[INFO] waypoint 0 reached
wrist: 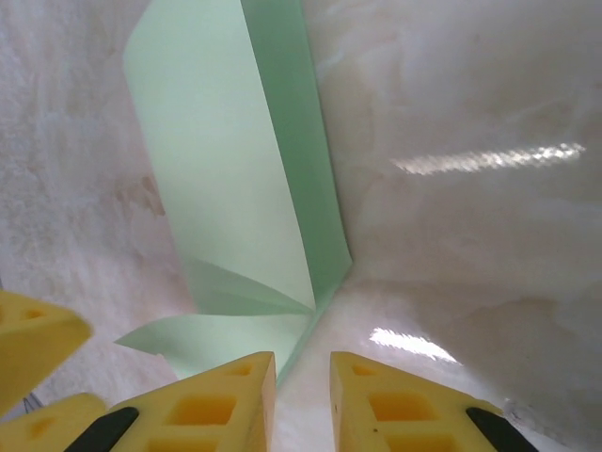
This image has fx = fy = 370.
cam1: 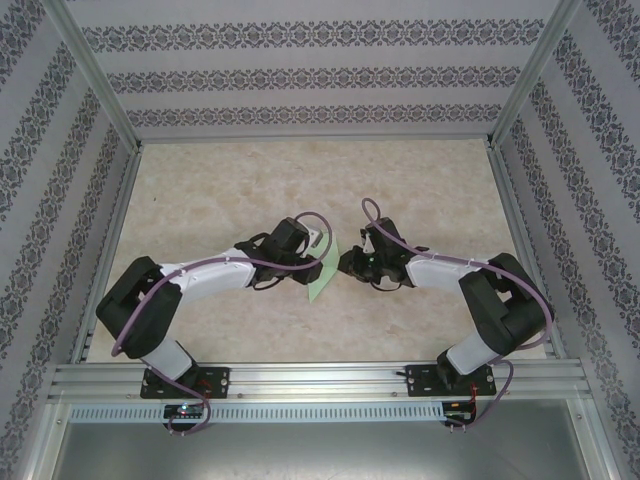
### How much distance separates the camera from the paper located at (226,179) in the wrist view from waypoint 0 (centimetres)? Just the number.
13.7

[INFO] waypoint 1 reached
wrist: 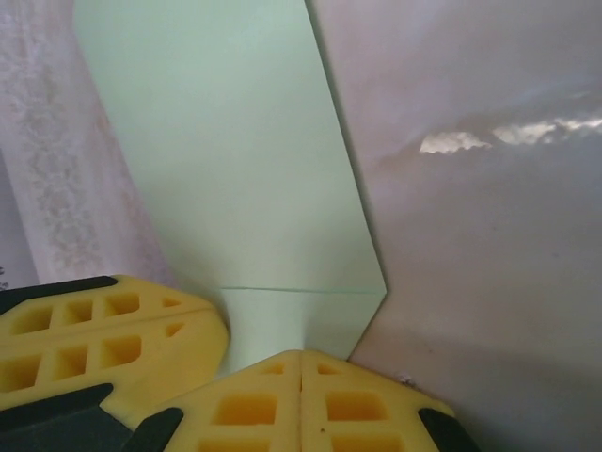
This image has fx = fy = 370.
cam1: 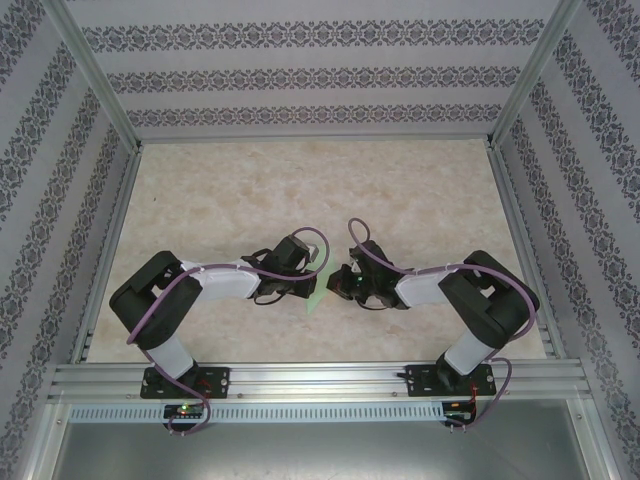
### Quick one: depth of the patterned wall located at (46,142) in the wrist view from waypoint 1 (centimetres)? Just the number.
26.4

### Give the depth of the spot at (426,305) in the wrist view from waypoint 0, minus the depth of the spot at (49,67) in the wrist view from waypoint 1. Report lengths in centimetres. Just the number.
-11.2

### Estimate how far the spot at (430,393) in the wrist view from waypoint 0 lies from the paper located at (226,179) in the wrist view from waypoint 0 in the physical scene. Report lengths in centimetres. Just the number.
9.9

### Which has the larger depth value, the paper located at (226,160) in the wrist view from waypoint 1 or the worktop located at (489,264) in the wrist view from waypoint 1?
paper

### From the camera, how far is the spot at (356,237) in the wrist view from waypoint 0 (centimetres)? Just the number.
10.8

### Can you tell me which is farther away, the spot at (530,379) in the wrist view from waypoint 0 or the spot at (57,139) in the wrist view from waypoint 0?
spot at (57,139) in the wrist view from waypoint 0

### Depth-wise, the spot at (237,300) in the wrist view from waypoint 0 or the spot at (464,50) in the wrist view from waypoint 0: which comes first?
spot at (464,50) in the wrist view from waypoint 0

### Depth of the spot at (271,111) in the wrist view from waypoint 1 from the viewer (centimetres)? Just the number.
8.1

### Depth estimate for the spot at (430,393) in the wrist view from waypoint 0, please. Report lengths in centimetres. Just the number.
6.8

